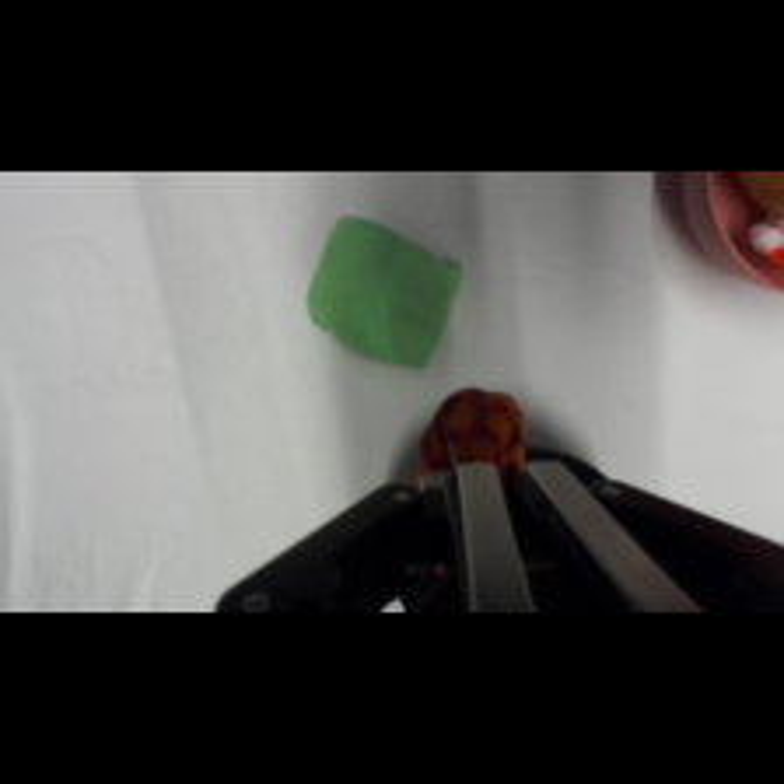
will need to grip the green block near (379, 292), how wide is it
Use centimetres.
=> Measured across, the green block near (379, 292) comes to 9.8cm.
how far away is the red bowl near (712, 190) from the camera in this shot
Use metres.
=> The estimated depth of the red bowl near (712, 190) from the camera is 0.244m.
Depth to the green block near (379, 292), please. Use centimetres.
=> The depth of the green block near (379, 292) is 28.9cm.
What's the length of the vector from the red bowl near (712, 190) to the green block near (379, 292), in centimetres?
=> Between the red bowl near (712, 190) and the green block near (379, 292), the distance is 20.4cm.
